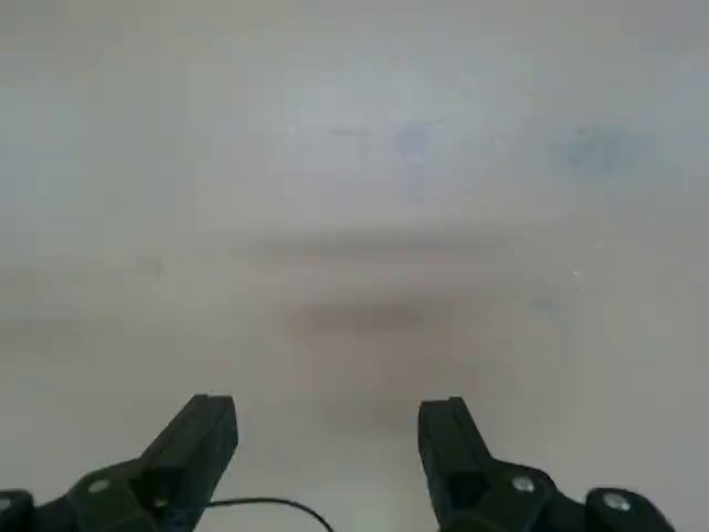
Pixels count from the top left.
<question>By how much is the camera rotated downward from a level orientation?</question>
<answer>Approximately 77°.</answer>
